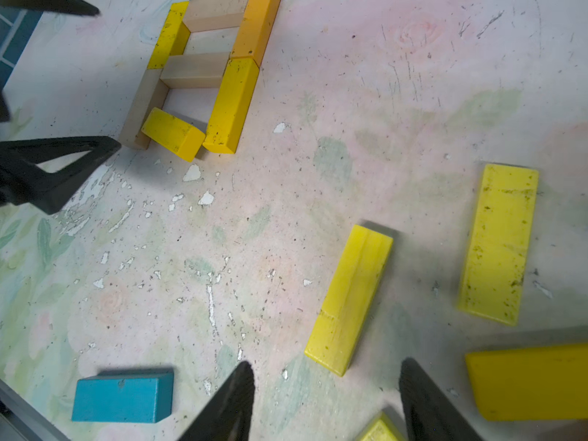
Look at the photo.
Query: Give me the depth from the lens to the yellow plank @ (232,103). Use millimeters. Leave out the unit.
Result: 241
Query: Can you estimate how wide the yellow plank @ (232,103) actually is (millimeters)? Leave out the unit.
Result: 33
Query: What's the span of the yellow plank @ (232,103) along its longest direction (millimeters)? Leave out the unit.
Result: 95
